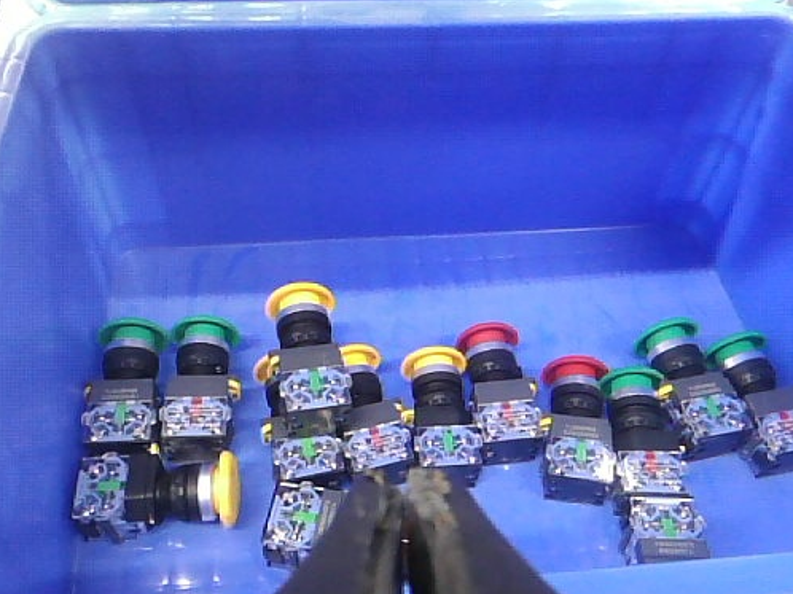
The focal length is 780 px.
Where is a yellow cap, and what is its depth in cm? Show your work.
Pixel: (293, 293)
Edges: (267, 304), (331, 292)
Apparent size = sqrt((331 - 267)^2 + (304 - 292)^2) = 65 px
Physical size ≈ 3.6 cm
Distance = focal length * physical size / apparent size = 780 * 3.6 / 65 = 43.2 cm
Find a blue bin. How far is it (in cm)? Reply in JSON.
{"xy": [580, 174], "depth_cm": 51.0}
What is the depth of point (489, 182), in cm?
50.6
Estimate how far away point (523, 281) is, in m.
0.52
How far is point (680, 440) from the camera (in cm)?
43.2
